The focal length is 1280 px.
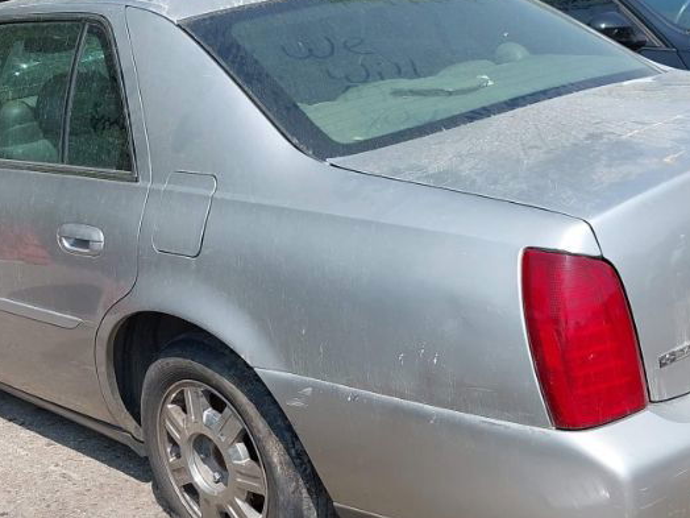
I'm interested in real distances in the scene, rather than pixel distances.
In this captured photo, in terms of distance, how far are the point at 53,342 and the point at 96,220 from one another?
55 centimetres

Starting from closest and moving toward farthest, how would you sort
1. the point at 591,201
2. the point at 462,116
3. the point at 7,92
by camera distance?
1. the point at 591,201
2. the point at 462,116
3. the point at 7,92

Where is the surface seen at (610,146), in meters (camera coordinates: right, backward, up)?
(0.67, -3.24, 0.28)

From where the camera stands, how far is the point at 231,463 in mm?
3684

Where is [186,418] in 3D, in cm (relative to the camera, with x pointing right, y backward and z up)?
(-47, -381, -47)

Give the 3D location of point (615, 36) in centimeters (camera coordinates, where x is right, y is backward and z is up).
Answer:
(136, -645, 111)

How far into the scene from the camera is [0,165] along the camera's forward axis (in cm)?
440

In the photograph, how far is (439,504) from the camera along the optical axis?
3076mm

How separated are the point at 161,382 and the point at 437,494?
109 cm

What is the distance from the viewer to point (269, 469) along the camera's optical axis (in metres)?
3.53

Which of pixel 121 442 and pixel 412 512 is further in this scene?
pixel 121 442

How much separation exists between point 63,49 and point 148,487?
152 cm

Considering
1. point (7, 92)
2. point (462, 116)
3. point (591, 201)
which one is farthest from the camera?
point (7, 92)

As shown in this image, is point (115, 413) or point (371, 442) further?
point (115, 413)

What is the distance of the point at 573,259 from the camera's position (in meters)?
2.81

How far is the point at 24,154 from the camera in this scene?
171 inches

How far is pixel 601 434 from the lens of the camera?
280 cm

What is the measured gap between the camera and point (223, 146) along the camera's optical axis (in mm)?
3581

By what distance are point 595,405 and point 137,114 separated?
5.69ft

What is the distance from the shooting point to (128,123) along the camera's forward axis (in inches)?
153

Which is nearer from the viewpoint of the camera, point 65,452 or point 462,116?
point 462,116

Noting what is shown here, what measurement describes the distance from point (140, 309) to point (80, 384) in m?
0.59

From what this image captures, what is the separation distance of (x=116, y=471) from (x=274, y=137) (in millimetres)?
1737
